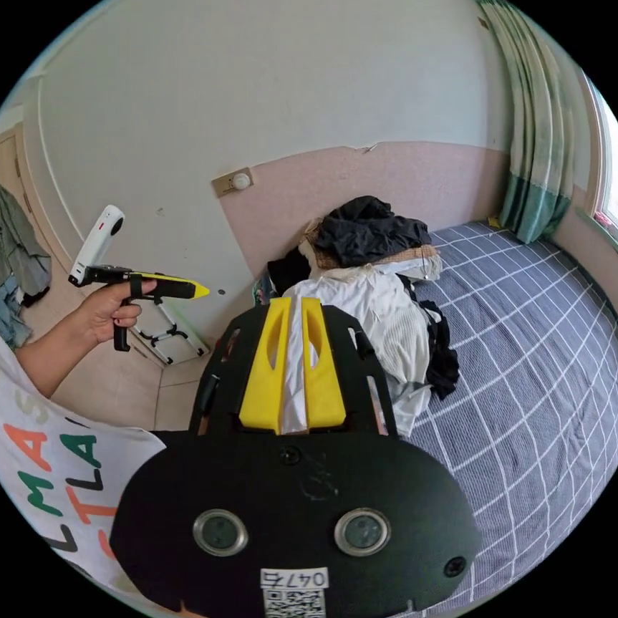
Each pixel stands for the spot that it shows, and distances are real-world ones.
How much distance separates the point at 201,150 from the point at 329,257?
0.717 metres

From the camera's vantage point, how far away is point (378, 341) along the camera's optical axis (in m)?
0.540

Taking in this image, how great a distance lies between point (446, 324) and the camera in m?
0.671

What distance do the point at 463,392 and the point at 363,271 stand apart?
0.555 meters

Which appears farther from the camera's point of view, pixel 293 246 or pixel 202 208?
pixel 293 246

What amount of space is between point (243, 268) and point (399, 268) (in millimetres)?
803

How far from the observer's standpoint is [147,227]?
0.746 metres

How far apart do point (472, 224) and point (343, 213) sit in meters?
1.154

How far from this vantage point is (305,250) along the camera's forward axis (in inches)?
35.52

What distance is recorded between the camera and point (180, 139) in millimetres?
524

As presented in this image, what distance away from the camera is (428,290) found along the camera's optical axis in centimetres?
85.1

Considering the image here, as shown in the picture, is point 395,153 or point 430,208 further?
point 430,208

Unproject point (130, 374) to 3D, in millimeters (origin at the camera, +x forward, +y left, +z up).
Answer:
(1178, 1438, -547)

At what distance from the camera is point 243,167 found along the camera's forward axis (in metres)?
0.700

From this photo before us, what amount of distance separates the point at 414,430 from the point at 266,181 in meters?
1.100

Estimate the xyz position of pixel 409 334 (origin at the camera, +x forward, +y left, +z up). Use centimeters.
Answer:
(53.3, -28.8, -7.5)

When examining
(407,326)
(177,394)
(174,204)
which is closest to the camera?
(407,326)

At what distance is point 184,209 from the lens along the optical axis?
2.467ft

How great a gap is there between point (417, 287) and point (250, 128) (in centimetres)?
101.8

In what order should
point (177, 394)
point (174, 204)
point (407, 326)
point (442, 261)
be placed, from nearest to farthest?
1. point (407, 326)
2. point (174, 204)
3. point (442, 261)
4. point (177, 394)

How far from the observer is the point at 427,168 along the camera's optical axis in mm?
856

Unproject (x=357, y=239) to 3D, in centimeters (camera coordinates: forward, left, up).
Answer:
(76.6, -19.9, 27.9)

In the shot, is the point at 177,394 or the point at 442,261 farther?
the point at 177,394
